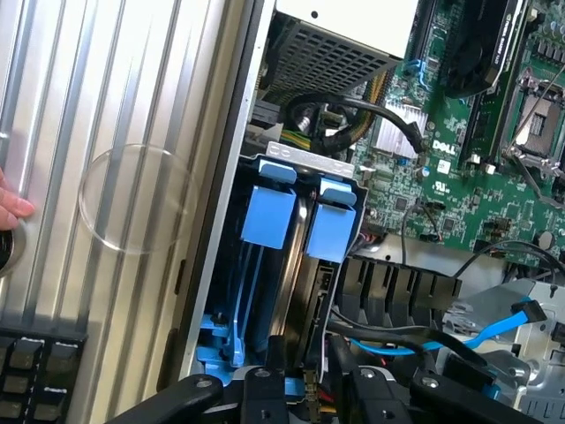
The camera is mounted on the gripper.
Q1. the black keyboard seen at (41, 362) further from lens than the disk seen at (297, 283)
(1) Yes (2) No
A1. 1

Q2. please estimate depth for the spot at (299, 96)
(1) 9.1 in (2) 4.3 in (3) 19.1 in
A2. 1

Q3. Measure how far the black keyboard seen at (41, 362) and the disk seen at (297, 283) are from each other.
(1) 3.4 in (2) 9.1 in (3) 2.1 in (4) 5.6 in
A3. 2

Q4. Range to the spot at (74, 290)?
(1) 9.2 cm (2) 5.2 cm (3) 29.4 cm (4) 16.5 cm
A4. 3

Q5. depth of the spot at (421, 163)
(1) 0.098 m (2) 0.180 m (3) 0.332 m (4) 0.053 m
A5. 3

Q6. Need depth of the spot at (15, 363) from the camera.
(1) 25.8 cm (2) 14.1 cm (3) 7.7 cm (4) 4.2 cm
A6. 1

